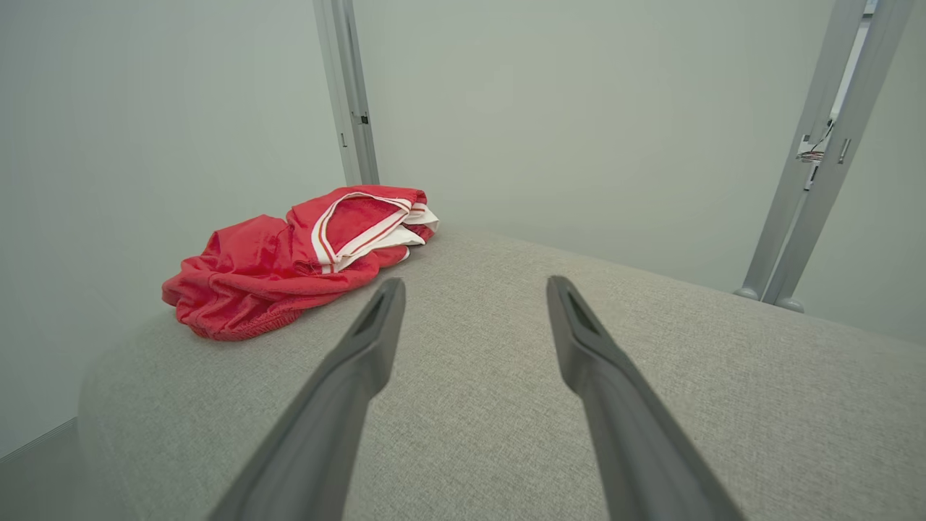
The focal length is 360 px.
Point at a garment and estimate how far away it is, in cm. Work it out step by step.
Position in the image: (275, 266)
Endpoints: (173, 305), (433, 214)
Size in pixels = √((433 − 173)² + (305 − 214)²) = 275 px
Physical size ≈ 31.8 cm
Distance = focal length × physical size ÷ size in pixels = 360 × 31.8 ÷ 275 = 41.6 cm
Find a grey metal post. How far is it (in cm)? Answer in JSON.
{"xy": [818, 203], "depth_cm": 51.7}
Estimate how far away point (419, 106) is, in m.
0.91
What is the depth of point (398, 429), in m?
0.25
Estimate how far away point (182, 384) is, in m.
0.31
